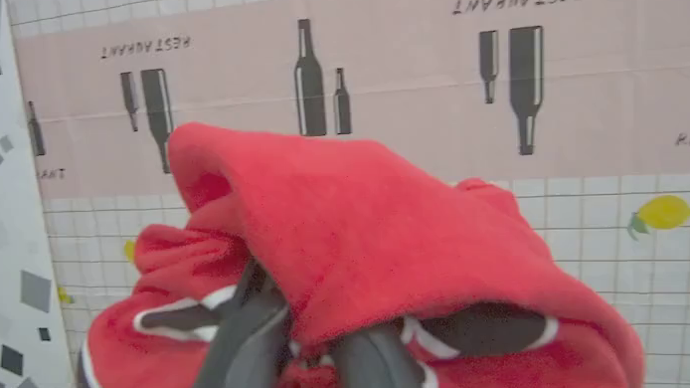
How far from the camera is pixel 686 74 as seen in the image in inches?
27.97

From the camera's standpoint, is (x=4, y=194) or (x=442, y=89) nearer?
(x=442, y=89)

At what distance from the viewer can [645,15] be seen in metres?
0.702

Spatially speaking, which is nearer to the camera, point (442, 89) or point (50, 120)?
point (442, 89)

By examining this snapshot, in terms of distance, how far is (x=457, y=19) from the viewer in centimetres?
72.8

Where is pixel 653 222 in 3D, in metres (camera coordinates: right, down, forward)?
(0.444, 0.041, 0.750)

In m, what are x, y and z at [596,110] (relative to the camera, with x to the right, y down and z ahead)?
(0.355, -0.119, 0.733)

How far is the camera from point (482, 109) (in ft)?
2.461

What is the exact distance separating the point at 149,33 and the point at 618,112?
0.729 metres

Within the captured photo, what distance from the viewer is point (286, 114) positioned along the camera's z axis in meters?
0.781

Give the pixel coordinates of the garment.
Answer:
(388, 255)

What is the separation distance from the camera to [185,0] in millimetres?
761

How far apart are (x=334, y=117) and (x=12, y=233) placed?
685 mm

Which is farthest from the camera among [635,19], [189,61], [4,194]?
[4,194]

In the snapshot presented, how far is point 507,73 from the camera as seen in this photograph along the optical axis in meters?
0.736

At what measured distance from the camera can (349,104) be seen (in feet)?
2.522

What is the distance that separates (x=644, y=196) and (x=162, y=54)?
2.537 feet

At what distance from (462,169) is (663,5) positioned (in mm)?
340
